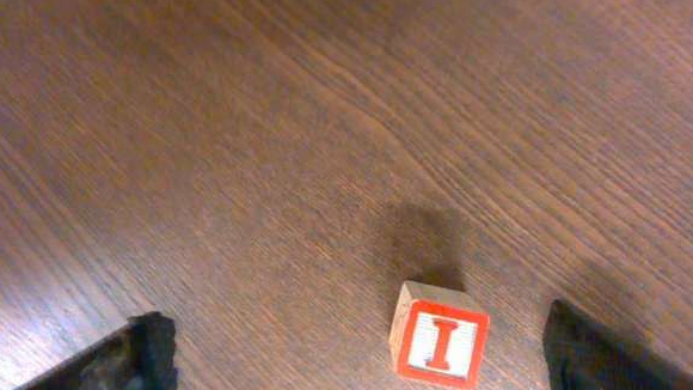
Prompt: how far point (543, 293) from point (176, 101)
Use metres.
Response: 0.190

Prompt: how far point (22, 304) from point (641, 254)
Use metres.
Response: 0.289

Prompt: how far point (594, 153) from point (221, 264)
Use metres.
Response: 0.177

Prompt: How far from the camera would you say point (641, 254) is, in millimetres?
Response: 171

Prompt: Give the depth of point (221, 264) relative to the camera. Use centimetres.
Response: 18.0

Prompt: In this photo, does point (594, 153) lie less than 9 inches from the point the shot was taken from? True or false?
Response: True.

